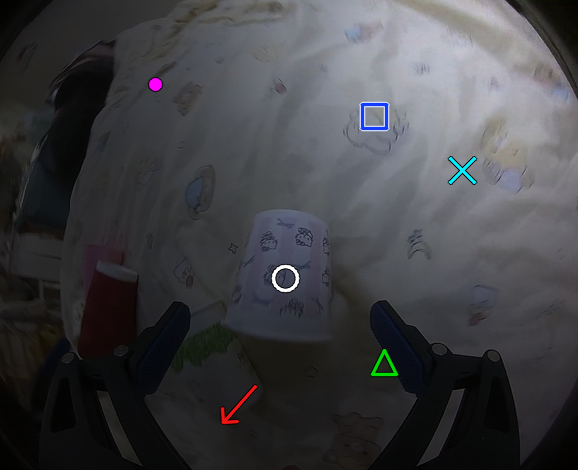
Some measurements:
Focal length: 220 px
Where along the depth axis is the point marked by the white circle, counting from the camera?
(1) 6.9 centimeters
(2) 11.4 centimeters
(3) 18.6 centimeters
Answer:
2
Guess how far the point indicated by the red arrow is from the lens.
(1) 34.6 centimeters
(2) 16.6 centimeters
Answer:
2
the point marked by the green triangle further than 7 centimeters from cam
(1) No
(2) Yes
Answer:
2
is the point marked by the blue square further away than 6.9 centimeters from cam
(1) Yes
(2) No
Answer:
1
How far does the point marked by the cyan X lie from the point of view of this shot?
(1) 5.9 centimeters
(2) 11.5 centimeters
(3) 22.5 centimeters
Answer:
2
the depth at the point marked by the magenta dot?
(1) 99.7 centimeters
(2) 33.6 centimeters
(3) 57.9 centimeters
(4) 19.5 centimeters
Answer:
2
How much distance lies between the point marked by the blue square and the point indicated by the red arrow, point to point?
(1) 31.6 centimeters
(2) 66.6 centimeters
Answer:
1
